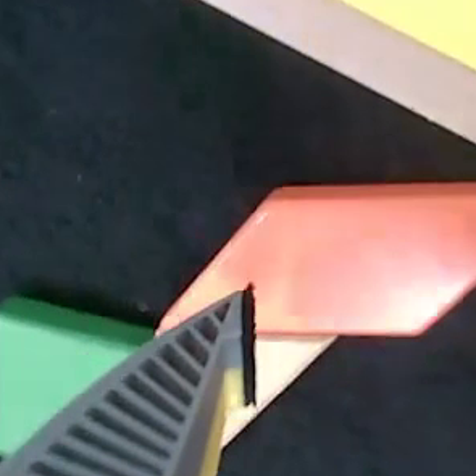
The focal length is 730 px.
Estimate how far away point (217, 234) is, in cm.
13.3
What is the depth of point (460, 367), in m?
0.129
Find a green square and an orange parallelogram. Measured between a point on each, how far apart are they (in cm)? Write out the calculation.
Green square: at (52, 360), depth ≈ 14.3 cm
Orange parallelogram: at (381, 252), depth ≈ 12.4 cm
Difference across the image ≈ 6.7 cm
Depth difference = 14.3 - 12.4 = 1.9 cm
Distance = √(difference across the image² + depth difference²) = √(6.7² + 1.9²) = 7.0 cm
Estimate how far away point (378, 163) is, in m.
0.121
